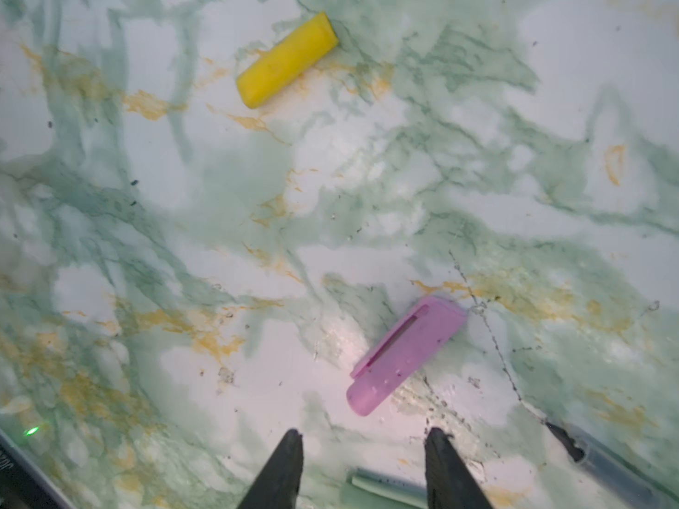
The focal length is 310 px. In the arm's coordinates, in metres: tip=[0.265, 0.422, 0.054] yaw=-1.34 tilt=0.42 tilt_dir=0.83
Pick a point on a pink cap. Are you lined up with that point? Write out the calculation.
Pink cap: pixel (406, 354)
Spot straight below the gripper: (374, 396)
Offset right in the image: about 0.013 m
Offset up in the image: about 0.019 m
Image right, in the arm's axes = (cos(yaw), sin(yaw)) = (cos(-1.34), sin(-1.34)) = (0.229, -0.973)
Image up, in the arm's axes = (-sin(yaw), cos(yaw)) = (0.973, 0.229)
Move = offset right * image right + offset up * image up = 0.013 * (0.229, -0.973) + 0.019 * (0.973, 0.229) = (0.021, -0.008) m
Target = tip + move = (0.265, 0.422) + (0.021, -0.008) = (0.286, 0.414) m
Length of the move = sqrt(0.021^2 + (-0.008)^2) = 0.022 m
Lined up (within 0.02 m)? 0.022 >= 0.02, so no
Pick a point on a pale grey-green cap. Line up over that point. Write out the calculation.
Pale grey-green cap: pixel (388, 489)
Spot straight below the gripper: (374, 396)
Offset right in the image: about 0.005 m
Offset up in the image: about -0.045 m
Image right, in the arm's axes = (cos(yaw), sin(yaw)) = (cos(-1.34), sin(-1.34)) = (0.229, -0.973)
Image up, in the arm's axes = (-sin(yaw), cos(yaw)) = (0.973, 0.229)
Move = offset right * image right + offset up * image up = 0.005 * (0.229, -0.973) + (-0.045) * (0.973, 0.229) = (-0.043, -0.015) m
Target = tip + move = (0.265, 0.422) + (-0.043, -0.015) = (0.222, 0.407) m
Length of the move = sqrt((-0.043)^2 + (-0.015)^2) = 0.046 m
Lined up to begin with (within 0.02 m)? 0.046 >= 0.02, so no
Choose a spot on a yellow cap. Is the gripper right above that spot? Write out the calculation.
Yellow cap: pixel (286, 58)
Spot straight below the gripper: (374, 396)
Offset right in the image: about -0.035 m
Offset up in the image: about 0.122 m
Image right, in the arm's axes = (cos(yaw), sin(yaw)) = (cos(-1.34), sin(-1.34)) = (0.229, -0.973)
Image up, in the arm's axes = (-sin(yaw), cos(yaw)) = (0.973, 0.229)
Move = offset right * image right + offset up * image up = -0.035 * (0.229, -0.973) + 0.122 * (0.973, 0.229) = (0.111, 0.062) m
Target = tip + move = (0.265, 0.422) + (0.111, 0.062) = (0.376, 0.484) m
Length of the move = sqrt(0.111^2 + 0.062^2) = 0.127 m
Lined up (within 0.02 m)? 0.127 >= 0.02, so no
